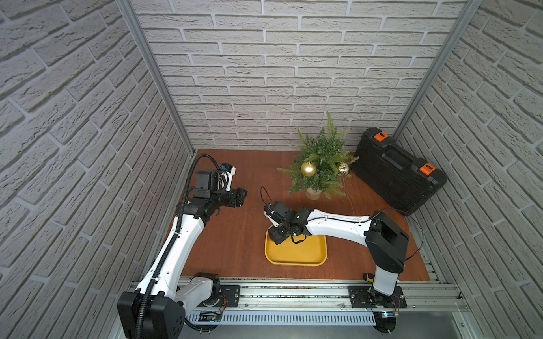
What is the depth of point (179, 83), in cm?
94.9
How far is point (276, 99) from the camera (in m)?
1.01
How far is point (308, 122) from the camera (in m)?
1.13
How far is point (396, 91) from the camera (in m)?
0.98
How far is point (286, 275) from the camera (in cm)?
80.6
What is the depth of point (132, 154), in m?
0.77
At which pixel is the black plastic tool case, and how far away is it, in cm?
(404, 181), 86.3 cm
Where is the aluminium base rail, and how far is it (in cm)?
(232, 296), 75.1 cm
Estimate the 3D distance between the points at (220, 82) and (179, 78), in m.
0.18
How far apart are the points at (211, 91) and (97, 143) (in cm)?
52.3
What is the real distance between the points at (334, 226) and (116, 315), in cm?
81.0
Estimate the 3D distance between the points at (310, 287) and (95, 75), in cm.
99.8
